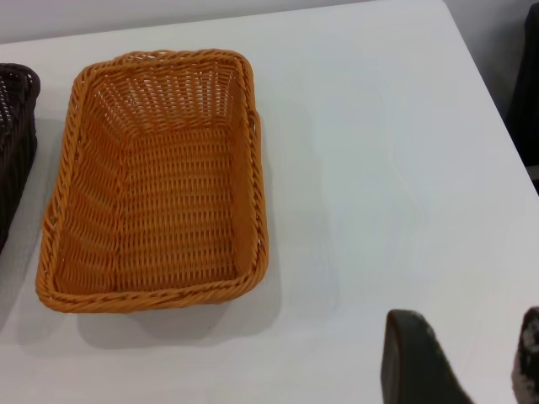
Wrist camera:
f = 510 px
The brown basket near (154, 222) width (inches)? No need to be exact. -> about 8 inches
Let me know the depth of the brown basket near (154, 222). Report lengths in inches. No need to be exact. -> about 21 inches
